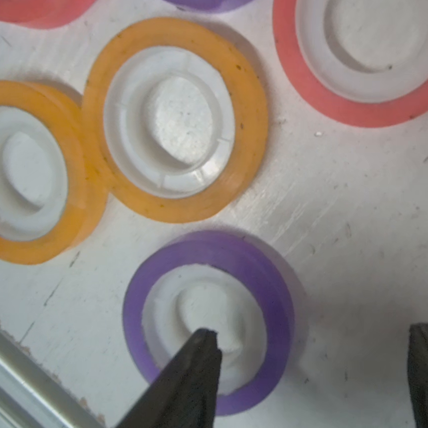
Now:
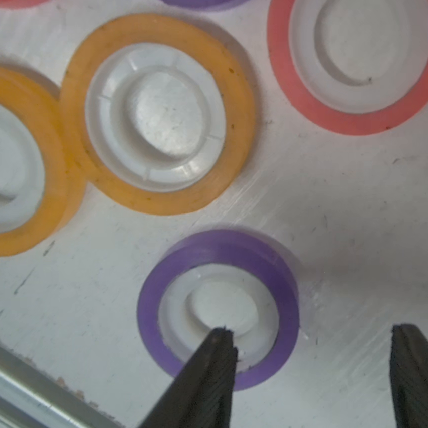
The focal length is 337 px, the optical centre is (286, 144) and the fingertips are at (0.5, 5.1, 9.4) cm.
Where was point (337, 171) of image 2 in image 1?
[358, 172]
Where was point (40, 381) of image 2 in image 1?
[65, 400]
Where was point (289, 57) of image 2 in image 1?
[297, 47]
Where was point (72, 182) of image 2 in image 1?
[92, 190]
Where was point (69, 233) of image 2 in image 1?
[93, 244]
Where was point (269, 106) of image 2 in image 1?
[282, 104]
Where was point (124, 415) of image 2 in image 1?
out of view
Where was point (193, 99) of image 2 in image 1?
[204, 101]
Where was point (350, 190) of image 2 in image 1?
[375, 194]
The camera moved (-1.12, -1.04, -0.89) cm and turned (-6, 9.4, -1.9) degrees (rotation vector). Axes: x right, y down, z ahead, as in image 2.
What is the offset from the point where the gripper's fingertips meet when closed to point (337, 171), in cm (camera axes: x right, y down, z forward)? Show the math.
Same point in image 1: (358, 172)
Lens distortion: small
Corrected for the turn = (358, 172) rotated by (6, -9.4, 1.9) degrees = (301, 138)
Shift in x = 301 − 337 = -36 px
Pixels from centre = 301 − 286 = 15 px
Depth = (focal length × move right − pixels from centre × move ahead) / shift = (337 × (-1.12) − 15 × (-0.89)) / (-36) = (-377.44 − (-13.35)) / (-36) = -364.09 / (-36) = 10.1 cm
Right of the camera = (x − centre x) × depth / focal length = (337 − 286) × 10.1 / 337 = 1.5 cm
Down from the camera = (y − centre y) × depth / focal length = (171 − 144) × 10.1 / 337 = 0.8 cm
Offset = (right, down, depth) − fingertips = (1.5, 0.8, 10.1) − (0.5, 5.1, 9.4) = (1.0, -4.3, 0.7) cm
Between the fingers? no
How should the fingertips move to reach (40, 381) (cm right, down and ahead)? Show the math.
Same point in image 1: (65, 400)
Lens distortion: small
Corrected for the turn = (65, 400) rotated by (6, -9.4, 1.9) degrees = (-12, 368)
Shift in x = -12 − 40 = -52 px
Pixels from centre = -12 − 286 = -298 px
Depth = (focal length × move right − pixels from centre × move ahead) / shift = (337 × (-1.12) − (-298) × (-0.89)) / (-52) = (-377.44 − 265.22) / (-52) = -642.66 / (-52) = 12.4 cm
Right of the camera ≈ -9.2 cm
Down from the camera ≈ 8.2 cm
Offset = (right, down, depth) − fingertips = (-9.2, 8.2, 12.4) − (0.5, 5.1, 9.4) = (-9.7, 3.1, 3.0) cm
Between the fingers? no
